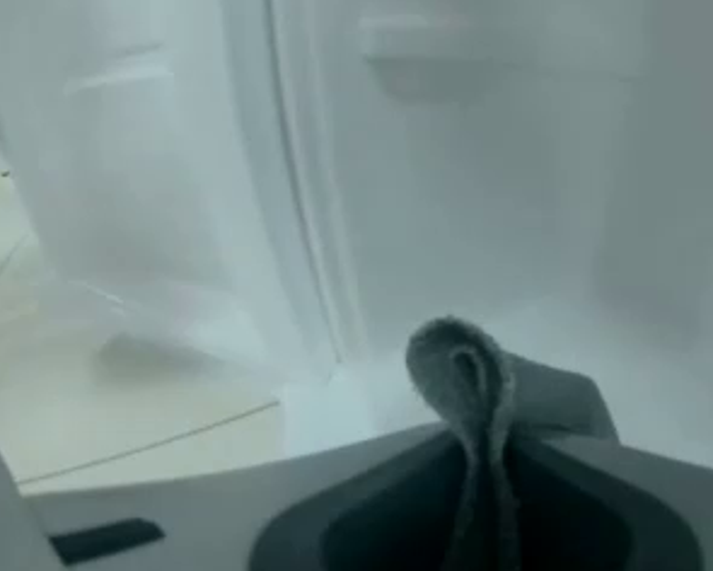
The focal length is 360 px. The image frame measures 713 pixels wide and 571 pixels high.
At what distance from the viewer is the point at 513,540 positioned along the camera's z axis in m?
0.085

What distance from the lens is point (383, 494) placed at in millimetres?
73

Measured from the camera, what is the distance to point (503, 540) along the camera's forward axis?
0.286 feet

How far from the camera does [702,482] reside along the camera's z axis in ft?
0.154

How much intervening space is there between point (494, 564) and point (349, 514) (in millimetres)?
58

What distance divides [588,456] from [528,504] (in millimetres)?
23

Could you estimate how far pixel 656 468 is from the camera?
57 mm

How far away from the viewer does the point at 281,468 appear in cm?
8.2

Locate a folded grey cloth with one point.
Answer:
[479,383]

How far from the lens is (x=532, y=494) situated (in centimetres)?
7.9

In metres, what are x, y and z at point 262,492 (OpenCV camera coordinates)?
(-0.020, 0.041, 0.072)

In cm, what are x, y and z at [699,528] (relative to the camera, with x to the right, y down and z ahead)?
(5.3, 4.5, 3.8)

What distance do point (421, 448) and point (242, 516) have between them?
44 mm

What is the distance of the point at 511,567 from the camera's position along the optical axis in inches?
3.39
